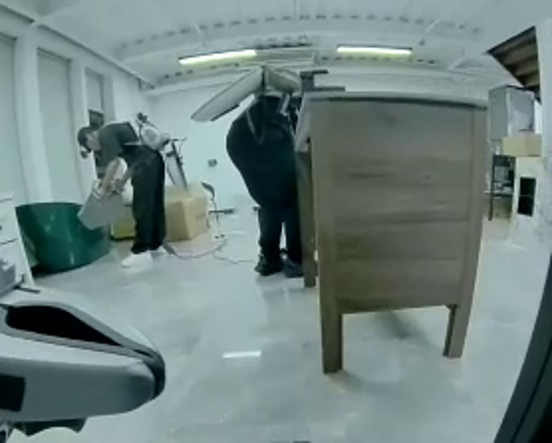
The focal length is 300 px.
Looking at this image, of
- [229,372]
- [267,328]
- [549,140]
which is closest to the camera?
[229,372]

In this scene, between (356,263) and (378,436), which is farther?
(356,263)

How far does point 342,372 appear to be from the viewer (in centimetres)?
79.6

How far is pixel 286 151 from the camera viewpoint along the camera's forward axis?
5.862 ft

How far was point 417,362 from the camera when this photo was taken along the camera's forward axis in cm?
79.2

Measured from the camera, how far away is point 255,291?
1644 mm

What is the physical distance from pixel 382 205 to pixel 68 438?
1.03 m

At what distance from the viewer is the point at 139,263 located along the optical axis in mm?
2786

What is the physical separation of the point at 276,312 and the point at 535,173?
327.5 centimetres

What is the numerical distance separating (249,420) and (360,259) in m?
0.50

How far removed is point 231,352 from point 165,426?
15.11 inches

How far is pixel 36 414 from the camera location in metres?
0.08

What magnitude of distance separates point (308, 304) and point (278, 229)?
0.68 m

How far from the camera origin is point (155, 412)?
682 mm

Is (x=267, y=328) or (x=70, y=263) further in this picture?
(x=70, y=263)

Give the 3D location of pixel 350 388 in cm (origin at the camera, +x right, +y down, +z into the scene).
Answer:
(20.4, 45.1, 71.5)

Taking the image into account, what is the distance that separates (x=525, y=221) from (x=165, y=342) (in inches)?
146.46

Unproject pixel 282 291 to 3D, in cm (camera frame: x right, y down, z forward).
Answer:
(3.6, 37.5, 159.6)

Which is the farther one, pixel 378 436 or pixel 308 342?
pixel 308 342

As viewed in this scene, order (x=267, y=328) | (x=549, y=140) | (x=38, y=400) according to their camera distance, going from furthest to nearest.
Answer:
(x=549, y=140) > (x=267, y=328) > (x=38, y=400)

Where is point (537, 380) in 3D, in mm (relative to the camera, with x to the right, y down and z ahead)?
(174, 96, 138)

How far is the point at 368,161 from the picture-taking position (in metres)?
0.72

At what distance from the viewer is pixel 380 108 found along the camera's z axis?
70.5cm
